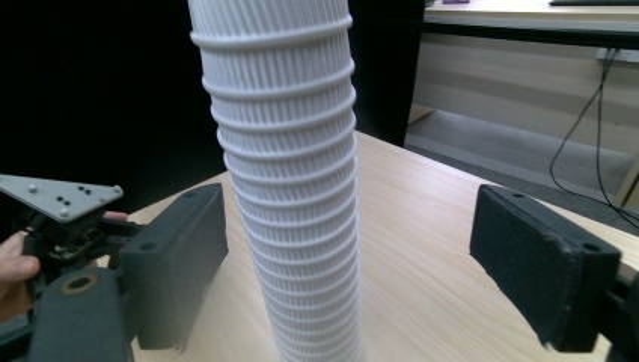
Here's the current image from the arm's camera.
- Euclidean distance the spot at pixel x=26, y=180 to the spot at pixel x=360, y=100 (mm): 1250
- camera range to the spot at pixel x=360, y=100 (mm): 1399
- range to the spot at pixel x=353, y=248 (mm): 223
- closer to viewer the spot at pixel x=623, y=305 vs the spot at pixel x=416, y=287: spot at pixel x=623, y=305
- the spot at pixel x=599, y=119 distance from the spot at pixel x=353, y=248 (mm): 1532
